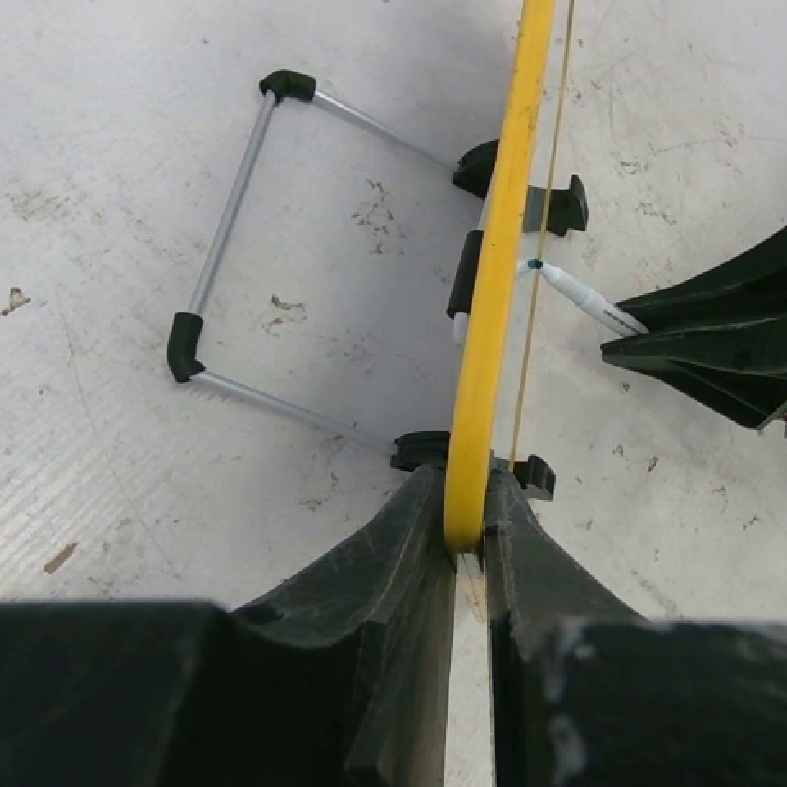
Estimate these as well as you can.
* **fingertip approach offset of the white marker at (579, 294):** 147 millimeters.
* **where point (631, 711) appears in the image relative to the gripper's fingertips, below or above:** Below.
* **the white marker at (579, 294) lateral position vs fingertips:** Right: 41 millimeters.
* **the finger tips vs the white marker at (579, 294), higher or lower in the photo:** Lower.
